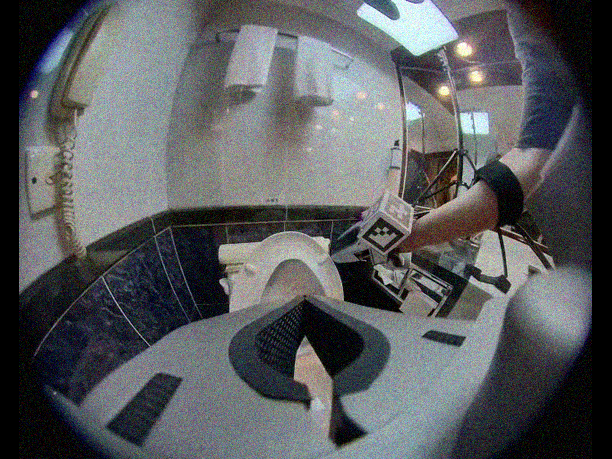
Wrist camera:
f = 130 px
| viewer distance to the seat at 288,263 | 360 millimetres |
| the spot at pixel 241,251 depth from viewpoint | 455 millimetres |
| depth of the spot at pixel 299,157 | 494 millimetres |
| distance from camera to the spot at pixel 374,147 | 591 millimetres |
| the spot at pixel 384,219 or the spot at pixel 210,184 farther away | the spot at pixel 210,184 |
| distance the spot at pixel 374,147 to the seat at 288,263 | 694 millimetres |
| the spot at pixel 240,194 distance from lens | 463 millimetres |
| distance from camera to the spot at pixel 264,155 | 450 millimetres |
